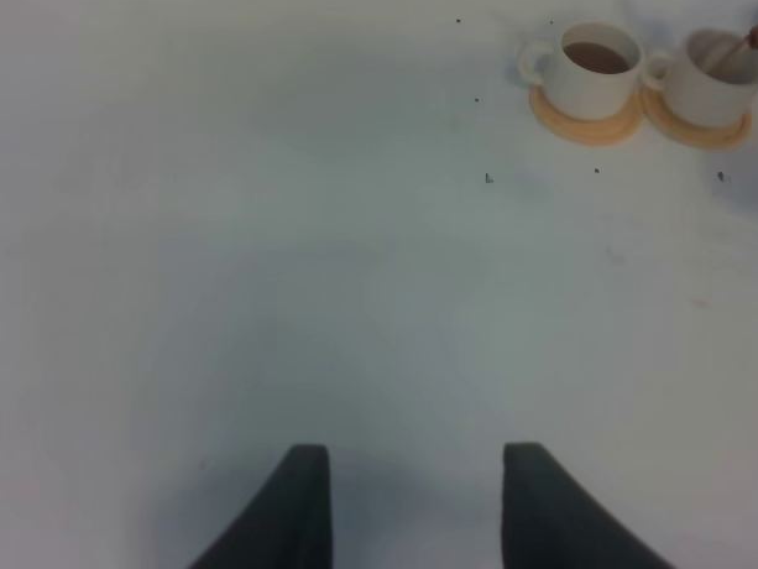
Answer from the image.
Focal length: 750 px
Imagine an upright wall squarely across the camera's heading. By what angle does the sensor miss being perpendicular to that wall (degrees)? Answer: 36
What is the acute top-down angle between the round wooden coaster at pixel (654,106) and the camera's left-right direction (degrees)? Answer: 11
